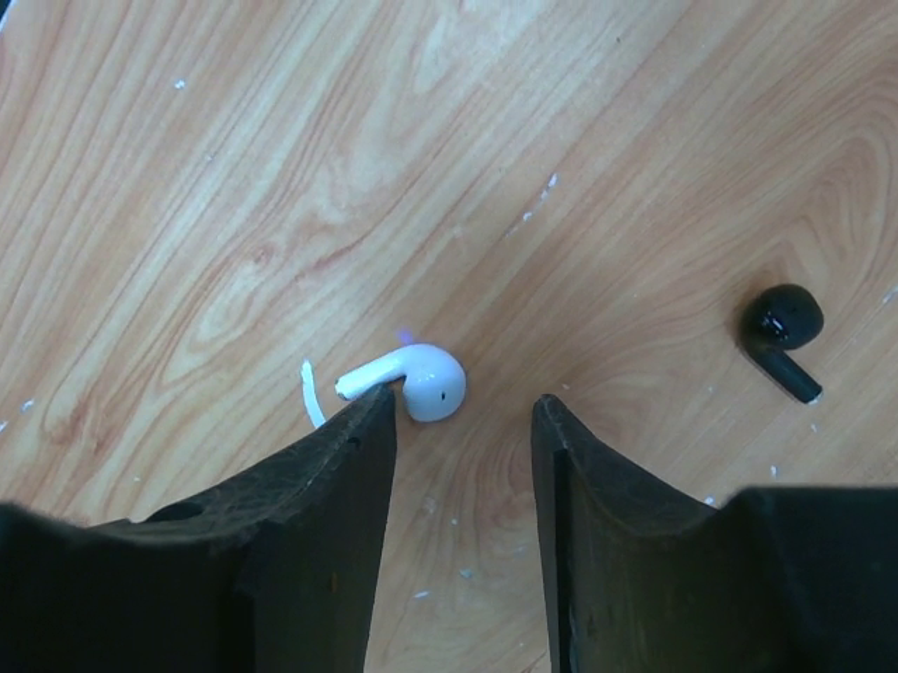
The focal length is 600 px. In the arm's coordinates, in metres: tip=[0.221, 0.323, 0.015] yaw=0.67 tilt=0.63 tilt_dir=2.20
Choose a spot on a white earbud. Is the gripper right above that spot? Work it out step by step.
White earbud: at (418, 363)
Going straight down, the gripper lands at: (461, 403)
Error right in the picture ≈ -0.011 m
Error up in the picture ≈ 0.011 m
Picture right, in the arm's axes = (cos(yaw), sin(yaw)) = (cos(0.67), sin(0.67)) = (0.784, 0.621)
Picture up, in the arm's axes = (-sin(yaw), cos(yaw)) = (-0.621, 0.784)
Move = error right × picture right + error up × picture up = -0.011 × (0.784, 0.621) + 0.011 × (-0.621, 0.784) = (-0.015, 0.002) m
New position = tip + move = (0.221, 0.323) + (-0.015, 0.002) = (0.206, 0.325) m
Distance to move = √((-0.015)² + 0.002²) = 0.015 m
Lined up (within 0.02 m)? 0.015 < 0.02, so yes
